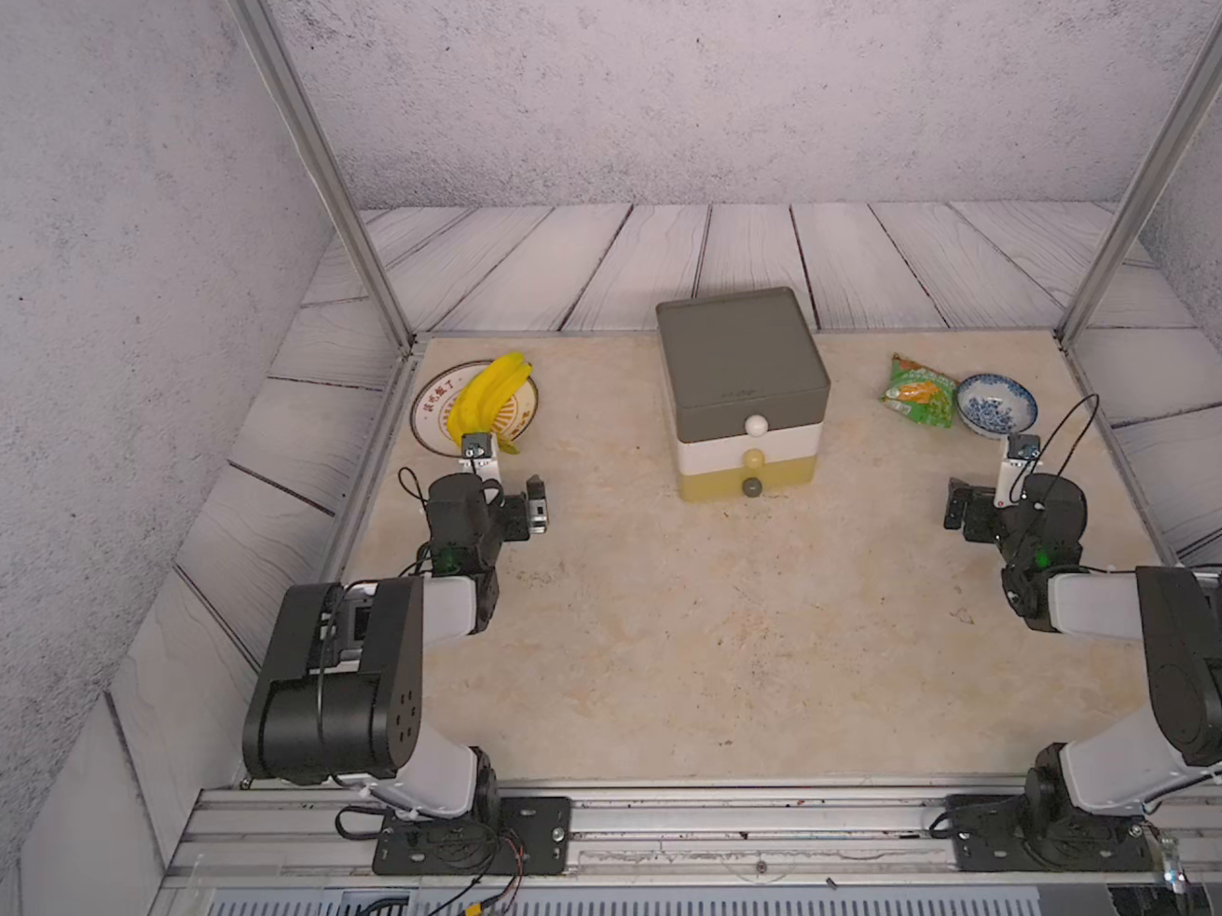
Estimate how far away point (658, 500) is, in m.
1.023
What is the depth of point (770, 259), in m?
1.155
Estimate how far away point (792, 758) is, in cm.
80.2
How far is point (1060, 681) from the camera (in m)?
0.857
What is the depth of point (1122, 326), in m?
1.131
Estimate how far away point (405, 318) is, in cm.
124.5
